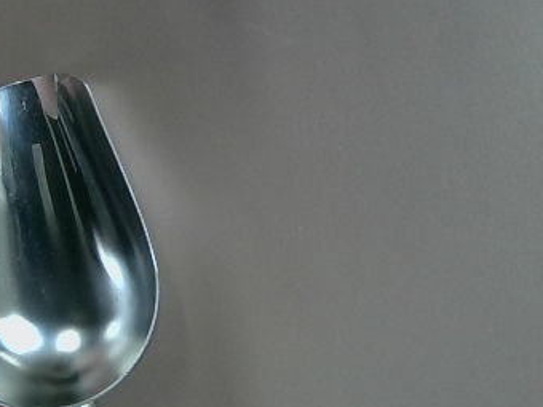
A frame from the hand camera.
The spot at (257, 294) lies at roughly 33.9 centimeters from the camera.
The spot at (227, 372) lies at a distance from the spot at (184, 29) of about 15.9 centimeters.
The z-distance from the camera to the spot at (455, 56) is 32.7 centimeters.
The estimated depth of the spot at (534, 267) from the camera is 33.2 centimeters.
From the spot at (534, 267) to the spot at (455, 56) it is 9.8 centimeters.
